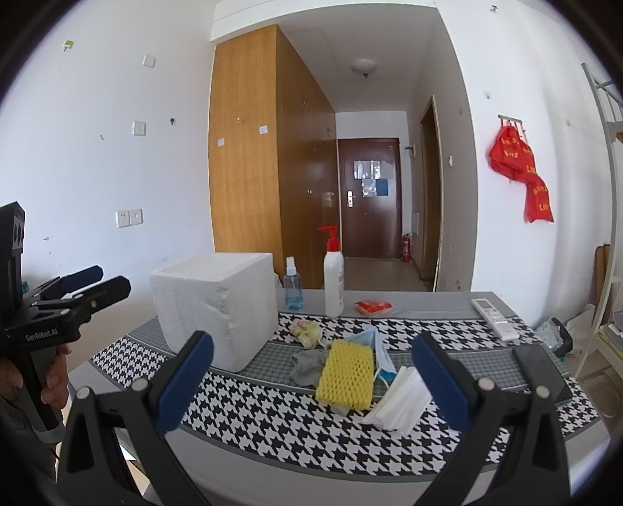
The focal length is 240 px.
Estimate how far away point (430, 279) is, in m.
2.73
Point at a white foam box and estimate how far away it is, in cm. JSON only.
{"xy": [214, 307], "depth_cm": 31.5}
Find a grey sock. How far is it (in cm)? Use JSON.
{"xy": [307, 364], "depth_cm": 34.8}
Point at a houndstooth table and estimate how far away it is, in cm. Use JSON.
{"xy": [272, 412], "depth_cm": 26.7}
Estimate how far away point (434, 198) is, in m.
2.48
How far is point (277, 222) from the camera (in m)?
1.59
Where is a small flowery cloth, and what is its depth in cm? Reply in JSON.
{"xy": [307, 331], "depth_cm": 42.1}
